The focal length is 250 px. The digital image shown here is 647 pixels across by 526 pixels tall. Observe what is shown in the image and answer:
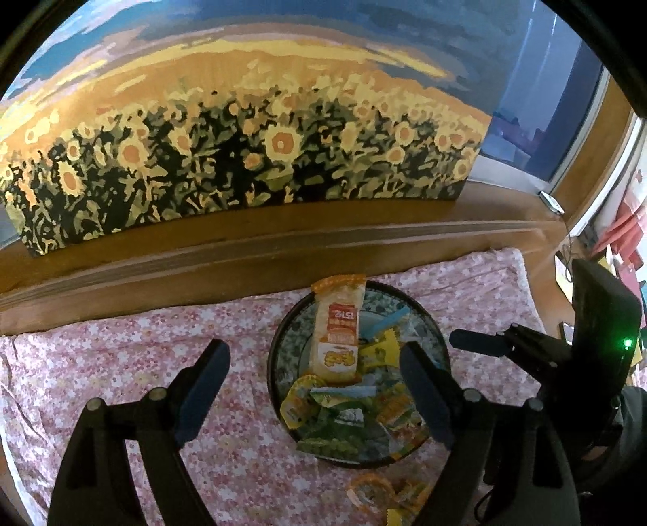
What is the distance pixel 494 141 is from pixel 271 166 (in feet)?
1.19

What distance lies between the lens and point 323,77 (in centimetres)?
13.3

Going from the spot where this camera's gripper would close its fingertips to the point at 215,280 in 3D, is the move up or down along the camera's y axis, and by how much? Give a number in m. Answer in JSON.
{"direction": "up", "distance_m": 0.029}

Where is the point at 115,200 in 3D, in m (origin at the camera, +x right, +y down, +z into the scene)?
(-0.159, -0.060, 0.147)

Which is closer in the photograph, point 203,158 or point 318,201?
point 203,158

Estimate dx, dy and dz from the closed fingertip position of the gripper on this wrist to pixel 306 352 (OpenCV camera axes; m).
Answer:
(-0.006, 0.036, 0.087)

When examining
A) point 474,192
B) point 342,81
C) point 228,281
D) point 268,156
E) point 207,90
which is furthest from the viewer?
point 474,192

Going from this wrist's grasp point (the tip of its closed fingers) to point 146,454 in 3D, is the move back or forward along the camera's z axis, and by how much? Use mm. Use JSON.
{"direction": "back", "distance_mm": 89}

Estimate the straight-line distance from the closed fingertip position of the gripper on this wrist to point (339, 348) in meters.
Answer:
0.08

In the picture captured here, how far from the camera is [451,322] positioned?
262mm

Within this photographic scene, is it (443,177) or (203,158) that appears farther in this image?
(443,177)

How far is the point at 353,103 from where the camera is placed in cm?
15.4

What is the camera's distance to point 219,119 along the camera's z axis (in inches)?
5.41

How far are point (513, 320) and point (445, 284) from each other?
5.88 inches

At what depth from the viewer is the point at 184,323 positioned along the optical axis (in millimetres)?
201

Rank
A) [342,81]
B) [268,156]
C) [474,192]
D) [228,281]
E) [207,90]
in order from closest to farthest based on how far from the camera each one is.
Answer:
[207,90], [342,81], [268,156], [228,281], [474,192]

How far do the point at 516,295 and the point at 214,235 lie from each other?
0.43 meters

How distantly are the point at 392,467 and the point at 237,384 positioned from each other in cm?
16.2

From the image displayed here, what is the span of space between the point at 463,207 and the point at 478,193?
3.30 inches

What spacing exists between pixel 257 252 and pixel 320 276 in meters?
0.07

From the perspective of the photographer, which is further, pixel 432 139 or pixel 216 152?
pixel 432 139

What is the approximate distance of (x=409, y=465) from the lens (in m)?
0.17

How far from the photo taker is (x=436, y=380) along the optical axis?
7.5 centimetres

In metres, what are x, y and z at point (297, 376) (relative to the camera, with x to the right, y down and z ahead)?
(-0.013, 0.089, 0.203)

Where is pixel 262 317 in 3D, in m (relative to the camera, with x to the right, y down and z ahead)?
(-0.047, 0.041, 0.226)

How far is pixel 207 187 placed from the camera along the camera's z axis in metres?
0.17

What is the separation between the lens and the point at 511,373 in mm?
229
